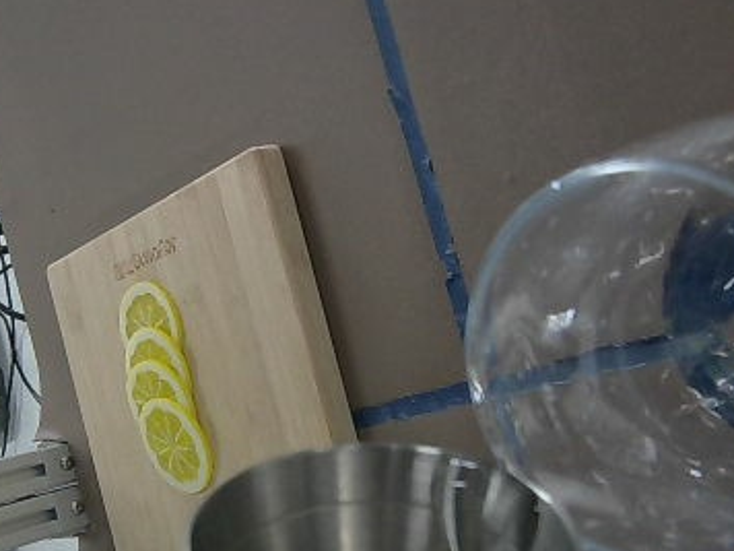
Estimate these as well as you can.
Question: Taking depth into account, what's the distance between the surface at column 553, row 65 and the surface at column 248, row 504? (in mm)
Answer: My estimate is 250 millimeters.

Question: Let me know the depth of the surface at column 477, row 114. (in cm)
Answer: I'd say 40.0 centimeters.

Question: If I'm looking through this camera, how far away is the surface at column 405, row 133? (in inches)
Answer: I'd estimate 16.8 inches.

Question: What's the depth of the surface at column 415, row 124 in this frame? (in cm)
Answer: It's roughly 42.3 centimeters from the lens.

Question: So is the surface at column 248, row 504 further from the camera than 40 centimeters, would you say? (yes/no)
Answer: no

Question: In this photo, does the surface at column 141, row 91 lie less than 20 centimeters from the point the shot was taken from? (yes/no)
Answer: no

